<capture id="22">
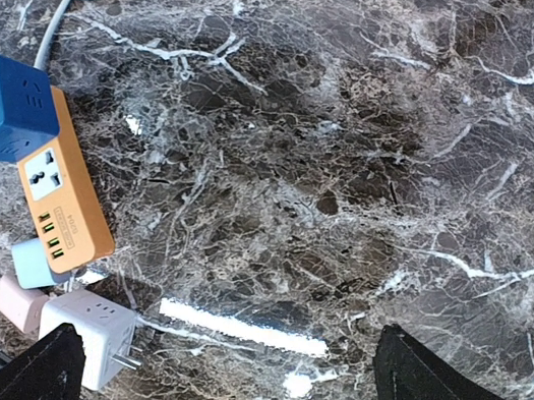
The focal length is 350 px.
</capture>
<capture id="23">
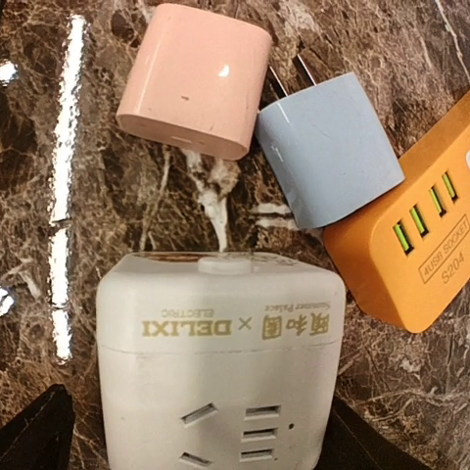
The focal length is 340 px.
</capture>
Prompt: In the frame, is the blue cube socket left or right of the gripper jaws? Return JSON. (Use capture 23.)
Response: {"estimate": "right"}

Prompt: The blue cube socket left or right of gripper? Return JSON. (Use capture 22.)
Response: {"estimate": "left"}

